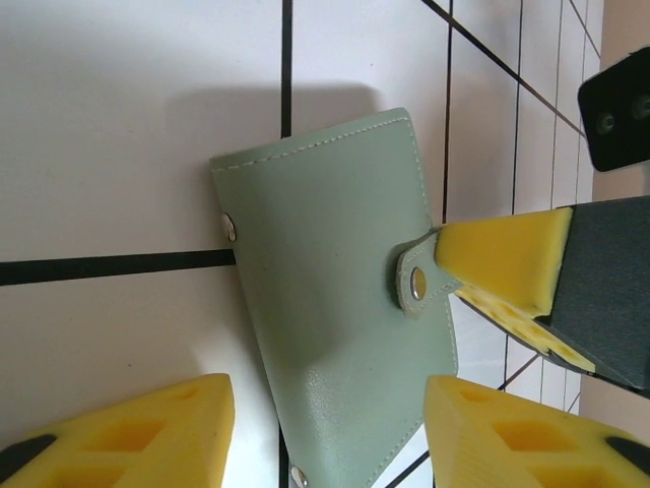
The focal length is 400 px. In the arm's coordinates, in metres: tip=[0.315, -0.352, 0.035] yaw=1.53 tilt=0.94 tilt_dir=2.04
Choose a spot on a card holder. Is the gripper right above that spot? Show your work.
Card holder: at (334, 305)
Where the gripper would land: (303, 383)
Offset right in the picture ≈ 0.009 m
Offset up in the picture ≈ 0.018 m
Picture right, in the arm's axes = (cos(yaw), sin(yaw)) = (cos(1.53), sin(1.53)) = (0.041, 0.999)
Picture up, in the arm's axes = (-sin(yaw), cos(yaw)) = (-0.999, 0.041)
Move = offset right * picture right + offset up * picture up = 0.009 * (0.041, 0.999) + 0.018 * (-0.999, 0.041) = (-0.018, 0.010) m
New position = tip + move = (0.315, -0.352) + (-0.018, 0.010) = (0.297, -0.342) m
Distance to move = sqrt((-0.018)^2 + 0.010^2) = 0.021 m
Lined up (within 0.02 m)? 0.021 >= 0.02, so no
